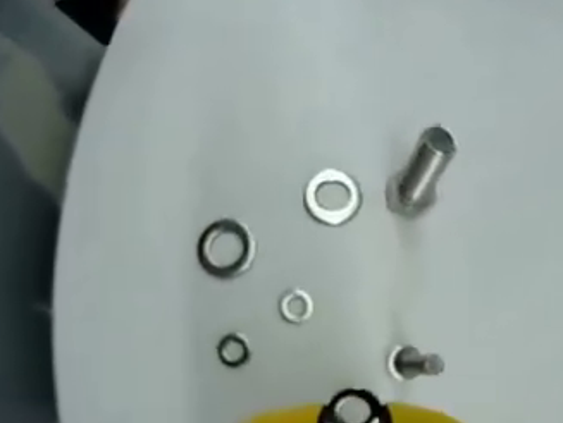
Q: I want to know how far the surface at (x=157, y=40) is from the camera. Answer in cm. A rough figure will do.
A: 30 cm
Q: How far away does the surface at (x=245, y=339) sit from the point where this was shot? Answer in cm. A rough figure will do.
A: 20 cm
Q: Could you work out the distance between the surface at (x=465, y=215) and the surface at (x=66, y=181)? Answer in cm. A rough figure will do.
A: 29 cm
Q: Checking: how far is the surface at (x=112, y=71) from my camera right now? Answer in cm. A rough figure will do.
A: 29 cm
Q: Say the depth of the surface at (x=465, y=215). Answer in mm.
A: 212 mm
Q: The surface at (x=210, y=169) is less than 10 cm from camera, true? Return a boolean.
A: false
